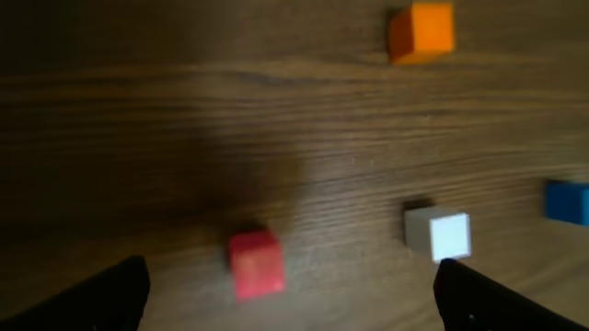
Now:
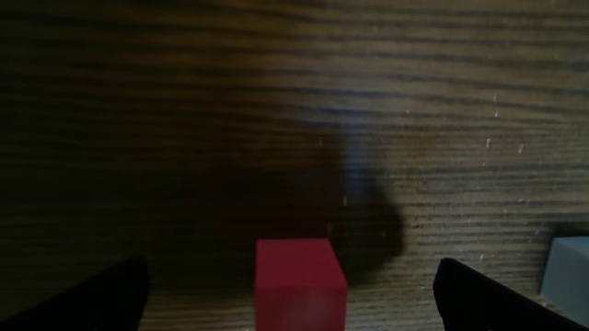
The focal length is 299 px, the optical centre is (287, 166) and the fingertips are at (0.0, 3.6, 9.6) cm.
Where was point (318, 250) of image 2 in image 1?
[264, 236]
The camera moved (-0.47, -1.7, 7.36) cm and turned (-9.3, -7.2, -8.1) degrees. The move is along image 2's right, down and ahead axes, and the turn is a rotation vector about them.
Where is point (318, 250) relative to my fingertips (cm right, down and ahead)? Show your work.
Same point in image 1: (264, 236)
Lens distortion: small
With the camera's turn undone = (264, 236) rotated by (9.3, 7.2, 8.1) degrees = (296, 185)
Disparity in y = 185 − 250 = -65 px
Pixels from centre = 185 − 166 = 19 px
Depth = (focal length × move down − pixels from centre × move ahead) ÷ disparity = (299 × (-1.7) − 19 × 7.36) ÷ (-65) = (-508.3 − 139.84) ÷ (-65) = -648.14 ÷ (-65) = 10.0 cm
Right of the camera = (x − centre x) × depth ÷ focal length = (318 − 287) × 10.0 ÷ 299 = 1.0 cm
Down from the camera = (y − centre y) × depth ÷ focal length = (250 − 166) × 10.0 ÷ 299 = 2.8 cm
From the fingertips = (right, down, depth) − fingertips = (1.0, 2.8, 10.0) − (0.0, 3.6, 9.6) = (1.0, -0.8, 0.4) cm
If I closed now, would that point be between the fingertips? maybe
